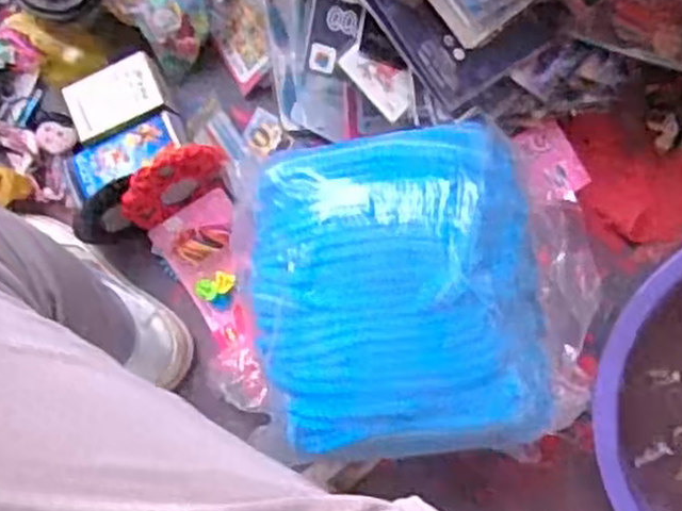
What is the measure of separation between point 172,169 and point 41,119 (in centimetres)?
18.4

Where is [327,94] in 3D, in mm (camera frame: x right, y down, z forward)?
(-12, -130, 674)

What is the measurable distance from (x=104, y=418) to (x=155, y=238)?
41.7cm

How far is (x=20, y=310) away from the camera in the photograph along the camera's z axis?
1.123ft

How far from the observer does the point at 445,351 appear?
0.55 metres

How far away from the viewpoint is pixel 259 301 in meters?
0.57

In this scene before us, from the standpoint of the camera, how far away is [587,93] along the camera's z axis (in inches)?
26.01

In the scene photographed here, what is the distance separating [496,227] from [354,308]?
0.11 metres

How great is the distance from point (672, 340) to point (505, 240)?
19.6 cm

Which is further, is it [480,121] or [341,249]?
[480,121]

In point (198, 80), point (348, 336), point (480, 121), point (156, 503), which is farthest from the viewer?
point (198, 80)

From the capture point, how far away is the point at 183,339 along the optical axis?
0.73m

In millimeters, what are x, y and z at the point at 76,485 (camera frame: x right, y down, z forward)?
(-99, 86, 299)

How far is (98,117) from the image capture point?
0.70 m

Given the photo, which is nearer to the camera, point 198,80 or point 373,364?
point 373,364

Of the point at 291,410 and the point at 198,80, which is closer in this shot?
the point at 291,410

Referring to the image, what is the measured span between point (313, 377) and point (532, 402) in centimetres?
15.0

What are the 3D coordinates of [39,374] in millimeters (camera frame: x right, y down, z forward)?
(-118, 46, 314)

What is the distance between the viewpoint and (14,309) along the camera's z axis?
0.34 metres

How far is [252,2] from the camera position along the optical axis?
0.70 m

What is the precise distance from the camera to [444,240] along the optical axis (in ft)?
1.80

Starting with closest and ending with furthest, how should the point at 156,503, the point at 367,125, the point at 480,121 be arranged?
the point at 156,503
the point at 480,121
the point at 367,125
